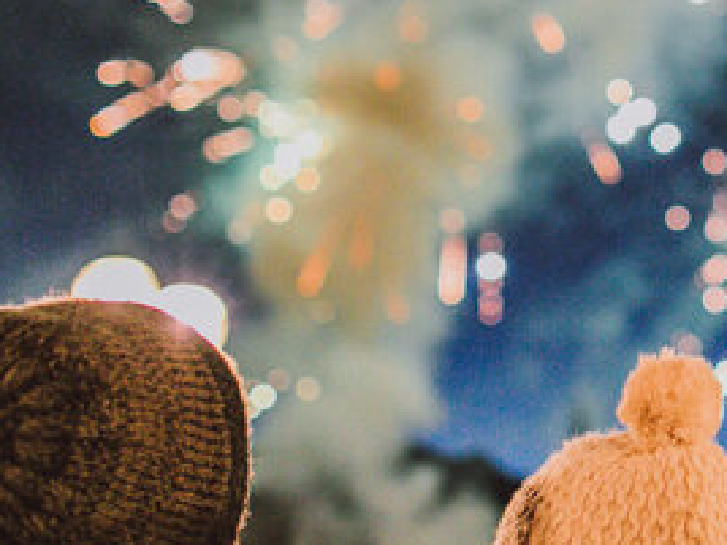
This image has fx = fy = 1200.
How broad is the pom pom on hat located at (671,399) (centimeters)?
7.6cm

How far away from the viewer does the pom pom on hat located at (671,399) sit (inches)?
36.4in

